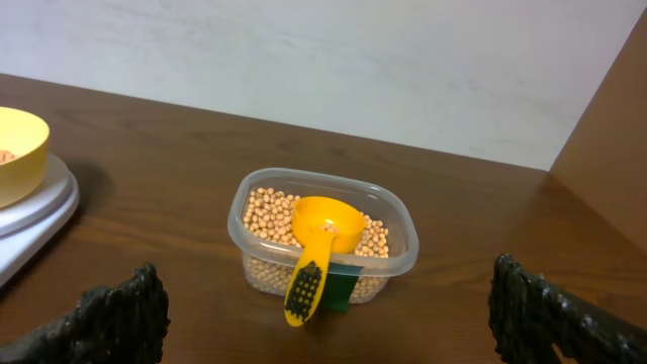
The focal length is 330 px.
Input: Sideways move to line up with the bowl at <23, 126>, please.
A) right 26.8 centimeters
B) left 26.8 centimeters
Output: B
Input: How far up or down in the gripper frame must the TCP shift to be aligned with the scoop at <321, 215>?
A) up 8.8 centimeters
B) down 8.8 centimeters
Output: B
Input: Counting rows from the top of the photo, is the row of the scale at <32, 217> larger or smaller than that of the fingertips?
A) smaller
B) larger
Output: A
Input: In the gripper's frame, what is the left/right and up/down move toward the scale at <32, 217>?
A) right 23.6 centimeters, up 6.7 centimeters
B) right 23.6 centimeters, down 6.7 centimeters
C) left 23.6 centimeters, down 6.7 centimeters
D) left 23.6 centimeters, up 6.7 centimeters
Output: C
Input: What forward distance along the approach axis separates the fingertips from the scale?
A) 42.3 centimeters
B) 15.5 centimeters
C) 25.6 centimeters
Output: B
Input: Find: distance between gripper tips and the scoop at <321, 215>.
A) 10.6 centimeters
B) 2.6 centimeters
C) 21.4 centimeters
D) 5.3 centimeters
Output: C
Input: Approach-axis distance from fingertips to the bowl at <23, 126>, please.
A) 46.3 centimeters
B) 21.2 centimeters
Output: B
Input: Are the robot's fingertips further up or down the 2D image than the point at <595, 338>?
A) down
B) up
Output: B
